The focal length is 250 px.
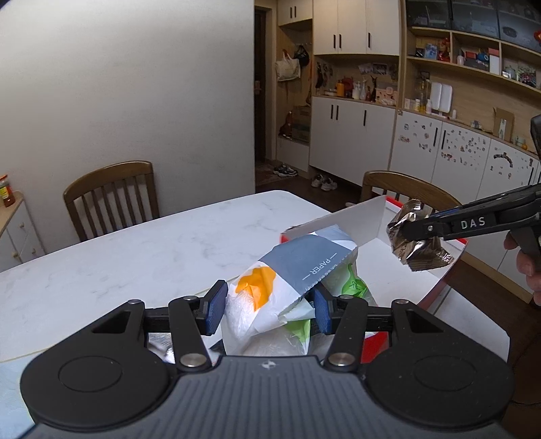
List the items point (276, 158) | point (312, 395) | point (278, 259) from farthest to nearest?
point (276, 158) → point (278, 259) → point (312, 395)

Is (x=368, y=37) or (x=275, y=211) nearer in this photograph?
(x=275, y=211)

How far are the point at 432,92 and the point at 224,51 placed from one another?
1734mm

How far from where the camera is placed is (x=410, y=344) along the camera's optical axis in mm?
60

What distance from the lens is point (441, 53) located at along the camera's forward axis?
1283 mm

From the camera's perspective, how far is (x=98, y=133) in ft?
2.937

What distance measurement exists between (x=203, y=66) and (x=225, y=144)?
0.445m

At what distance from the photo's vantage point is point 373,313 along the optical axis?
93mm

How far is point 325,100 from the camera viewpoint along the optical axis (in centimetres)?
228.8

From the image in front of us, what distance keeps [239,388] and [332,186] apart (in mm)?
2683

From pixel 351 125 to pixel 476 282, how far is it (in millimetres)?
1737

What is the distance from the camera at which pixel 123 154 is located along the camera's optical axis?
101.1 cm

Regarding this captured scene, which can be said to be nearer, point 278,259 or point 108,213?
point 278,259

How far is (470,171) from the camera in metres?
1.358

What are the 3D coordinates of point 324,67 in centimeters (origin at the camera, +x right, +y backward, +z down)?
(61.6, -230.4, -170.4)

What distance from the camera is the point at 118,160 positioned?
1006mm

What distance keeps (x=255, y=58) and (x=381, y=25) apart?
1665 mm

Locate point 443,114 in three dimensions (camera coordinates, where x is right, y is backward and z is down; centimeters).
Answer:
(147.3, -159.3, -92.4)

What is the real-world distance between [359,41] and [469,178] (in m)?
1.473

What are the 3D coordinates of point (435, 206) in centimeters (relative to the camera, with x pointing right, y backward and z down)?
(61.4, -78.1, -6.9)

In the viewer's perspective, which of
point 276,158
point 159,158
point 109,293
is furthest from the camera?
point 276,158

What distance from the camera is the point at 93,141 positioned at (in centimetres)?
89.4

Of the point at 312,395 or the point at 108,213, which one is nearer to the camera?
the point at 312,395
